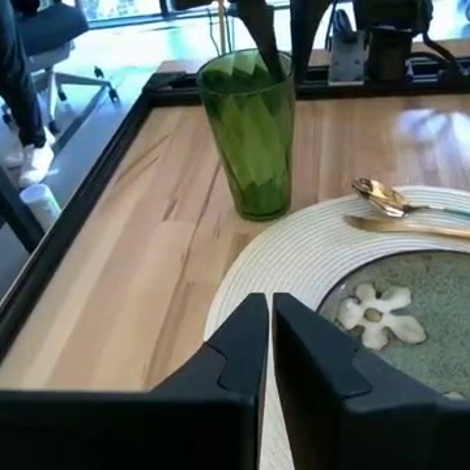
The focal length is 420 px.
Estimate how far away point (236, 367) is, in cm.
6.5
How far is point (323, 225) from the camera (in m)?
0.443
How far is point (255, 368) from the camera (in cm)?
6.5
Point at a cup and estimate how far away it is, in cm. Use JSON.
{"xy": [248, 102], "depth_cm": 35.5}
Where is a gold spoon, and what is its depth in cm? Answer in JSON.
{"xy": [385, 197], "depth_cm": 42.6}
